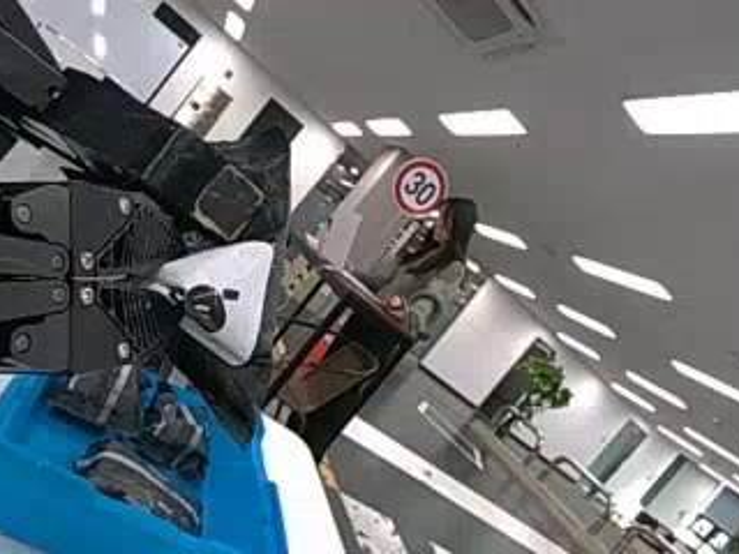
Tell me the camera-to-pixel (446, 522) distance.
I'd say 3.49 m.
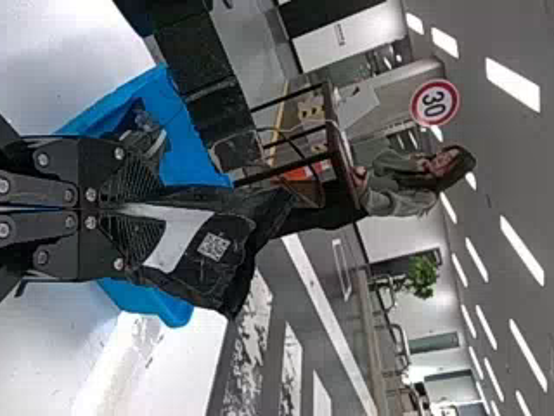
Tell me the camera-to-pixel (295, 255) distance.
I'd say 4.10 m.
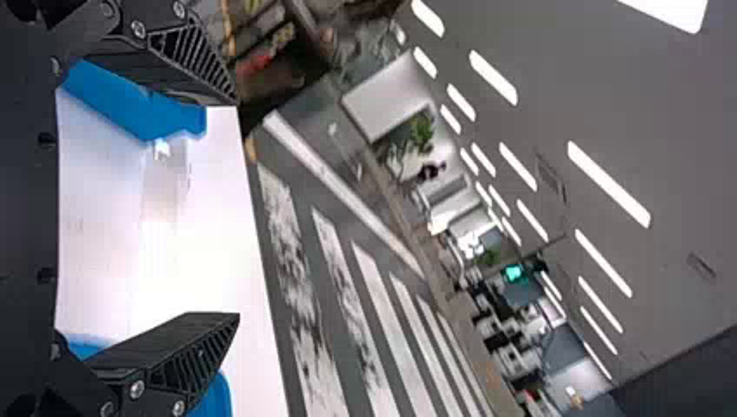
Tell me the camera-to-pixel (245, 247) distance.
I'd say 0.58 m.
